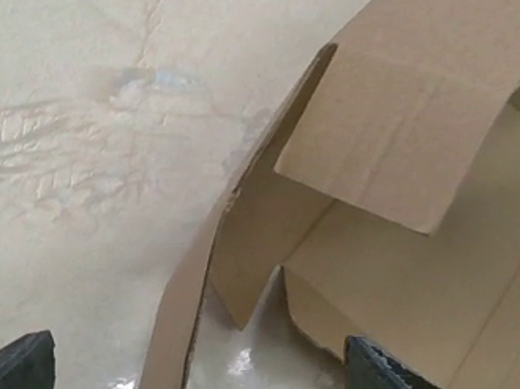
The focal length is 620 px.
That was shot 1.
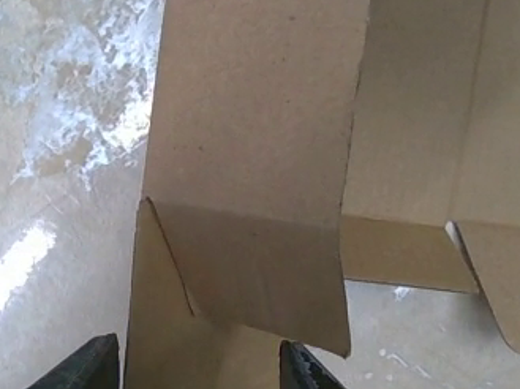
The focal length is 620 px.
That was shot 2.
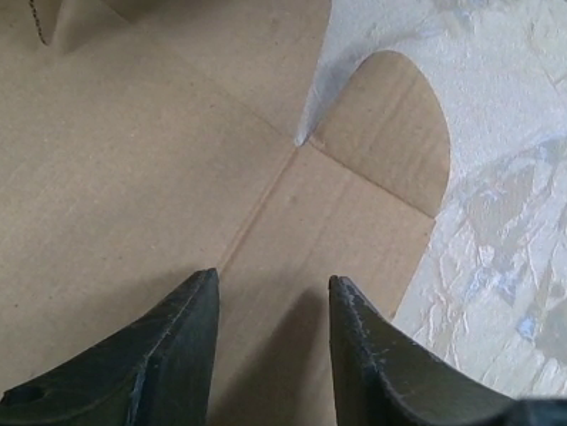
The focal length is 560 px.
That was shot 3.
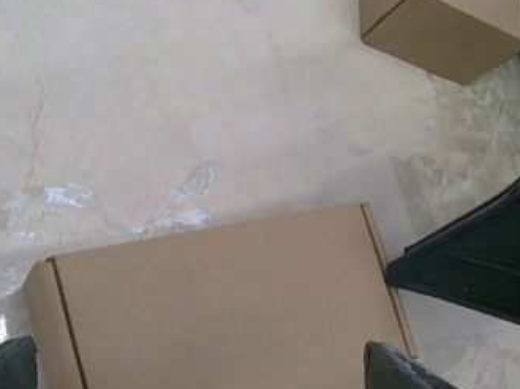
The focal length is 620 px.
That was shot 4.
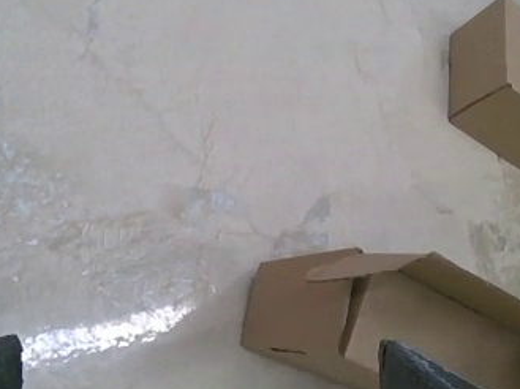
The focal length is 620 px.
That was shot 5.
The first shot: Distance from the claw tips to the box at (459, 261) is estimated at 19 cm.
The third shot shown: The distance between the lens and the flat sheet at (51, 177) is 14 cm.
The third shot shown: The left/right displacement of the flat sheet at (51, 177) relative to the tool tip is 6 cm left.
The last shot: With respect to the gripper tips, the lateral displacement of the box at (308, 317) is 5 cm right.
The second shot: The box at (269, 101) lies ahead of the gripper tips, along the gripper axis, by 2 cm.
